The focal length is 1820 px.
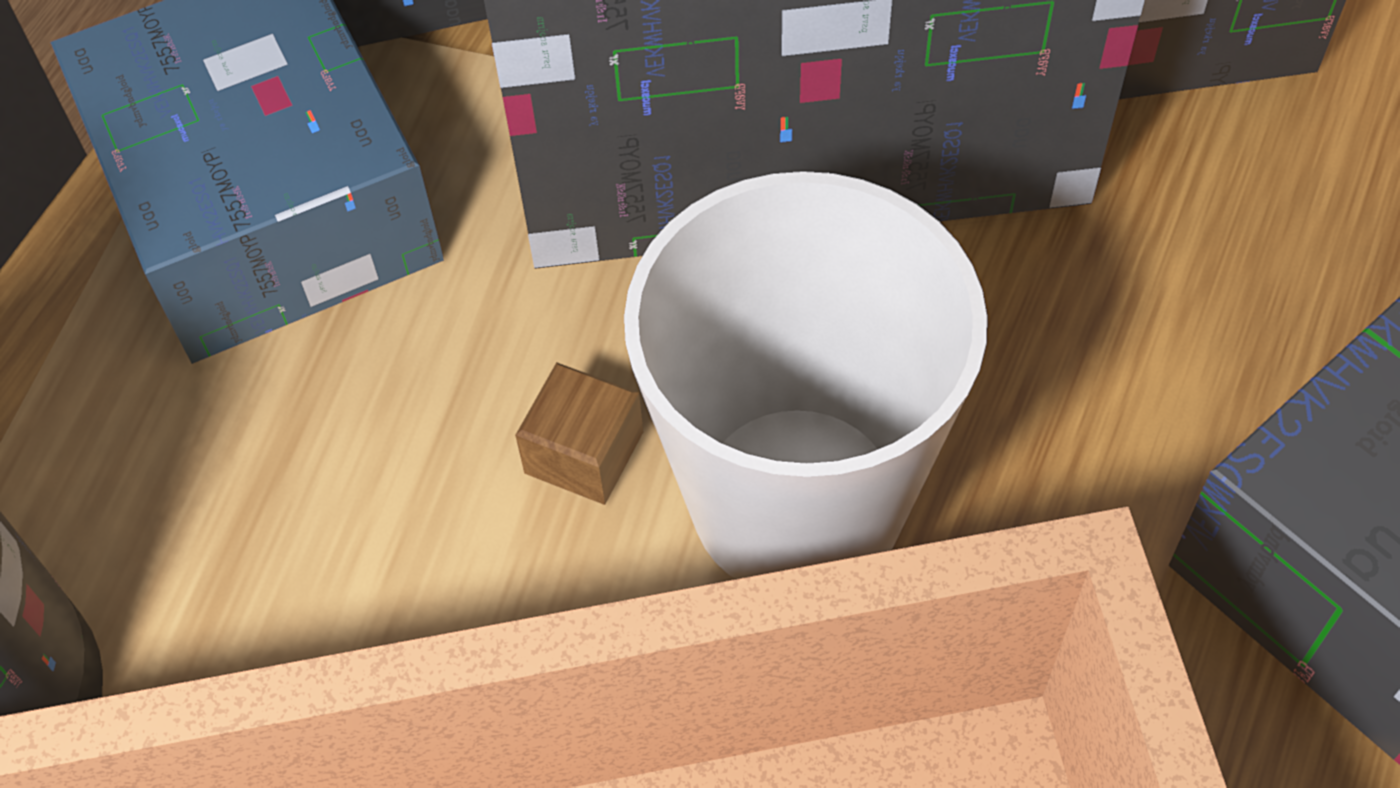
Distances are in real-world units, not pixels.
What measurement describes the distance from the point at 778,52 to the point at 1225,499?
15.0cm

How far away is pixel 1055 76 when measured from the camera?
0.466m

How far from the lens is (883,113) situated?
0.470 meters

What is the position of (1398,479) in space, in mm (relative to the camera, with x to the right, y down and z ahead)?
(159, 19, 414)

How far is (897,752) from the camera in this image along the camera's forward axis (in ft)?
1.431

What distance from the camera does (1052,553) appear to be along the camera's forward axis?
0.382 metres

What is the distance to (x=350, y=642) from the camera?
455 millimetres

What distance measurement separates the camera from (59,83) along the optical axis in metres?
1.703

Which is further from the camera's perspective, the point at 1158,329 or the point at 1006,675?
the point at 1158,329

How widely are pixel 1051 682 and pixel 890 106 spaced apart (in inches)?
5.93

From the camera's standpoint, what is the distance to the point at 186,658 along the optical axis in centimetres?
45.4

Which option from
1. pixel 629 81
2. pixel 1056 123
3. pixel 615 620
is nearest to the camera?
pixel 615 620

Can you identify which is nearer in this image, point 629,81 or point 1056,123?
point 629,81

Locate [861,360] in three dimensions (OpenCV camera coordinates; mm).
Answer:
(40, -8, 457)

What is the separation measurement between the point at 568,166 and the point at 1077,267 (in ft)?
0.479

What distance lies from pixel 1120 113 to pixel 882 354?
13.8cm

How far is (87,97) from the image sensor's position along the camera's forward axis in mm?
489
